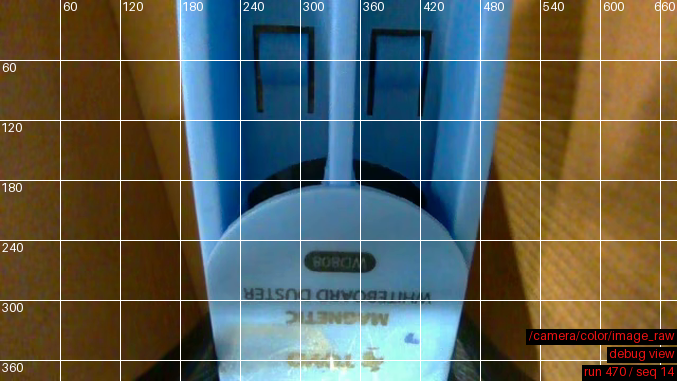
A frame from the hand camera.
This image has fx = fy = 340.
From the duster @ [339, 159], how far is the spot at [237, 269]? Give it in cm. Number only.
2.8
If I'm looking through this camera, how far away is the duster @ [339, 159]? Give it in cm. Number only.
6.1
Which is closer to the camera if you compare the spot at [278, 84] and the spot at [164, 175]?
spot at [278, 84]
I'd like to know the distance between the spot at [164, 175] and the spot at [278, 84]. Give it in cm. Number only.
9.4
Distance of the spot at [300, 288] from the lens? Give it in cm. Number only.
6.4
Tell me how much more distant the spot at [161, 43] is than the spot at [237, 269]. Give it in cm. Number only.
5.7
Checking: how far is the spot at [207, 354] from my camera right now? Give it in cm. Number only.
6.5
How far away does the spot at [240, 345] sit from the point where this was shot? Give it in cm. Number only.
6.8
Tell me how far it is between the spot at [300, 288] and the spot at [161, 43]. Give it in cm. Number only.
10.5
